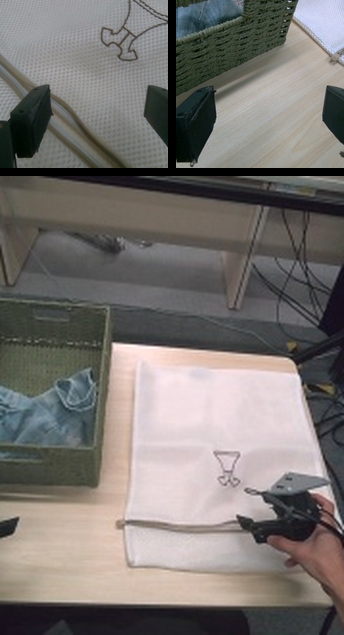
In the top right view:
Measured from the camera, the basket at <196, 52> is 0.158 m away.
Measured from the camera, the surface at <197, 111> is 0.072 m away.
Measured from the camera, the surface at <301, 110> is 0.198 m away.
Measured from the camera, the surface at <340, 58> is 0.257 m away.
